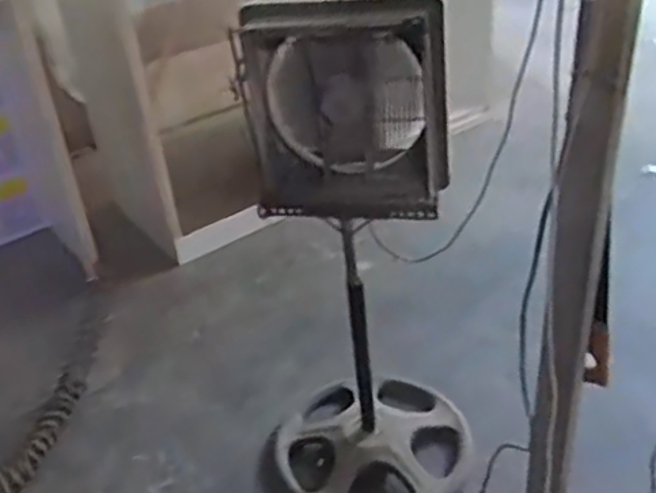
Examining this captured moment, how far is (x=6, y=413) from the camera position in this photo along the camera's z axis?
231.7 centimetres

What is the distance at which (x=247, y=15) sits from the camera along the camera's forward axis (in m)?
1.546

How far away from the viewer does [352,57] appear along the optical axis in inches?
59.67

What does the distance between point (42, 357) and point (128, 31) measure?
1001 mm

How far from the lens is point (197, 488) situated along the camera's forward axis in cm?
191.7

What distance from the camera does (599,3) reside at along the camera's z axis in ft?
3.282

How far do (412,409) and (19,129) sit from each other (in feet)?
4.905

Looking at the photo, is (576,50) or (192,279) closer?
(576,50)

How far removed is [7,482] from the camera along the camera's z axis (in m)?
1.873

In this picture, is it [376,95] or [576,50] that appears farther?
[376,95]

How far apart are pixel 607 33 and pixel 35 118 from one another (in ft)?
6.341

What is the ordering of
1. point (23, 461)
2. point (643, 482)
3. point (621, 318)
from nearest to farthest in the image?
point (643, 482) → point (23, 461) → point (621, 318)

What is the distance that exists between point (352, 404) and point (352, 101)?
0.854m

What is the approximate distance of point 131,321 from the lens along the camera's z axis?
8.004 ft

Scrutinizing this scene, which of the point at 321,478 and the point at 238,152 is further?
the point at 238,152

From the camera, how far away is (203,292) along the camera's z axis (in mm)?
2492

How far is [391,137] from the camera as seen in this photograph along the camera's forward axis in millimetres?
1521

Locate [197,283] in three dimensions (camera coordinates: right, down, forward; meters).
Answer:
(-0.402, 0.113, 2.475)

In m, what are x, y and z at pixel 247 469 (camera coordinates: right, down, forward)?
(-0.191, 0.530, 1.909)

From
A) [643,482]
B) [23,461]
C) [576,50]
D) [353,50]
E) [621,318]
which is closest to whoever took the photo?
[576,50]

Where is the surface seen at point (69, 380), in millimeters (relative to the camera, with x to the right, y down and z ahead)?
(-703, 366, 2178)

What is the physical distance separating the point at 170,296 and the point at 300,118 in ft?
3.391

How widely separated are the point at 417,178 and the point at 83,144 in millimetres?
1656
